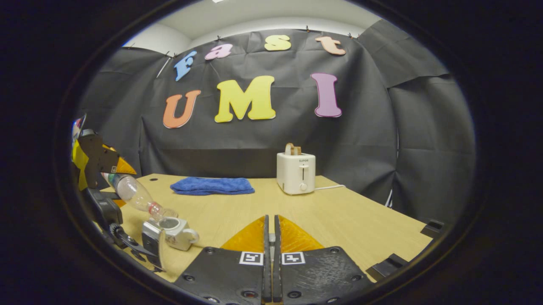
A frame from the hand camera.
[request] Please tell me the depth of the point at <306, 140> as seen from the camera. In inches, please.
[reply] 27.7 in
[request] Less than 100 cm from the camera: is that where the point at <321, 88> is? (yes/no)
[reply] yes
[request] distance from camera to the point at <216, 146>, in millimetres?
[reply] 727 mm
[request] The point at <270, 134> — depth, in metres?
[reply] 0.714 m
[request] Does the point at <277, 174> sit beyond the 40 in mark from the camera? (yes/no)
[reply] no
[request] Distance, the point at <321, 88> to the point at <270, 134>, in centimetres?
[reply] 41.8 cm
